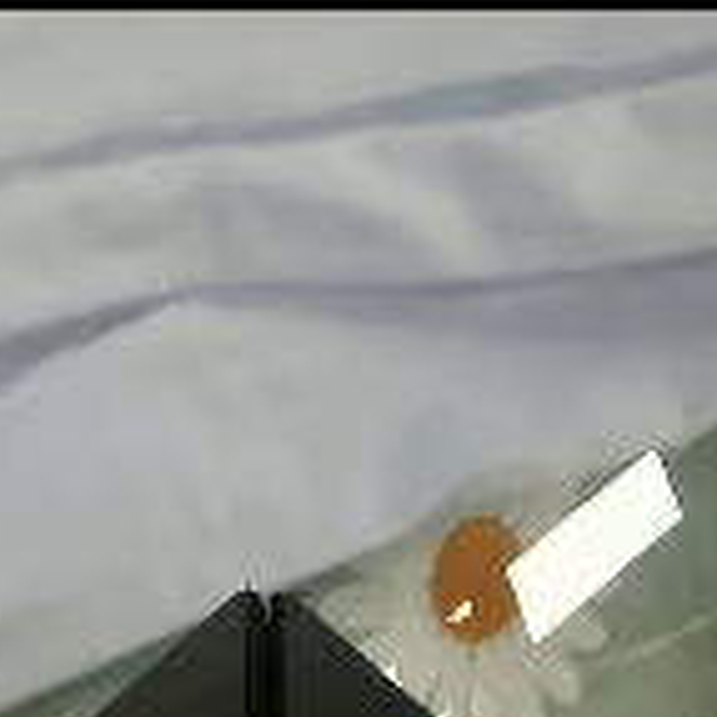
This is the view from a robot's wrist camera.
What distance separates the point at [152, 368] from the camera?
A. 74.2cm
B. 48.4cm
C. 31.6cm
C
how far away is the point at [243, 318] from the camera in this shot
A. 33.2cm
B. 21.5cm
A
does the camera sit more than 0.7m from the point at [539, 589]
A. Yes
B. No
B
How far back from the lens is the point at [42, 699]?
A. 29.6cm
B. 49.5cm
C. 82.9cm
A
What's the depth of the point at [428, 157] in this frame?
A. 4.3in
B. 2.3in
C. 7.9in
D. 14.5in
D
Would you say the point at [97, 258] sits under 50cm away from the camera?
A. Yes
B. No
A
